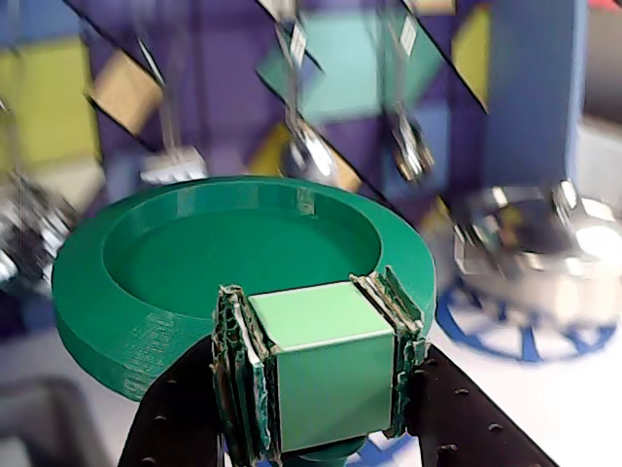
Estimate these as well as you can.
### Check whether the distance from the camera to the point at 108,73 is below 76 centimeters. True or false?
true

